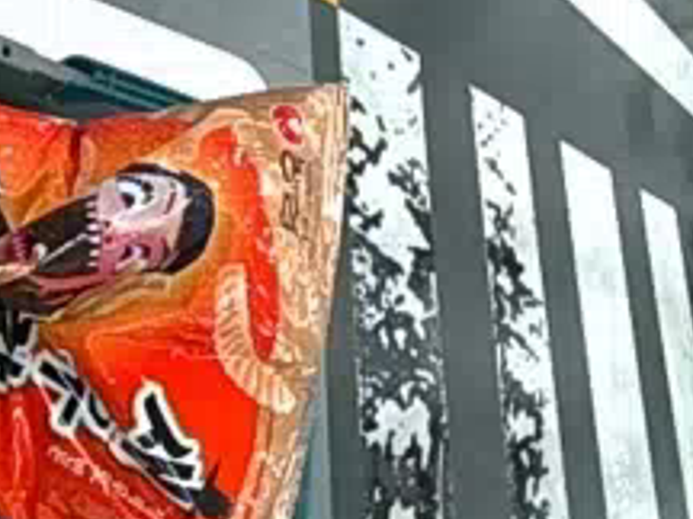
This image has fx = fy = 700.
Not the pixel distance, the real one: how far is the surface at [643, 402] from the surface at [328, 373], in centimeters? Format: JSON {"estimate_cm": 213.0}
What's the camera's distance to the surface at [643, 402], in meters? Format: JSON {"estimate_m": 3.322}
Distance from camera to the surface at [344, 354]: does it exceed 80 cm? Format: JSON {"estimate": true}
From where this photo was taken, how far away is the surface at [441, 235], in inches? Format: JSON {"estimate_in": 88.5}
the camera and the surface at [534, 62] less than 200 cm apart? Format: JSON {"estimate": false}
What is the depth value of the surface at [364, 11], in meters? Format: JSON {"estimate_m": 2.158}
